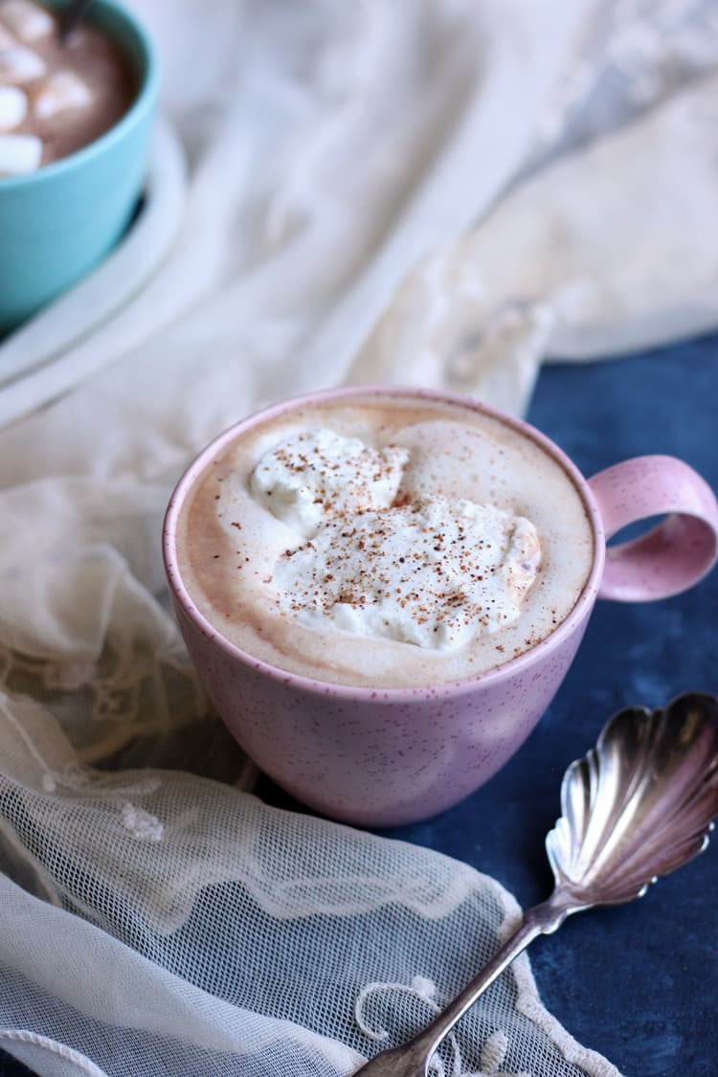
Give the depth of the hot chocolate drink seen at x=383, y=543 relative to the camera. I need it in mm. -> About 410 millimetres
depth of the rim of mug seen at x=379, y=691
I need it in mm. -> About 381 millimetres
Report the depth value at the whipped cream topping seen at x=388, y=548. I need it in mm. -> About 409 millimetres
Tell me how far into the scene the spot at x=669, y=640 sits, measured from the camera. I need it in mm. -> About 489 millimetres
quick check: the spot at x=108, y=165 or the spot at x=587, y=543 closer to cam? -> The spot at x=587, y=543
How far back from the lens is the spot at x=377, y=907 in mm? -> About 419 millimetres
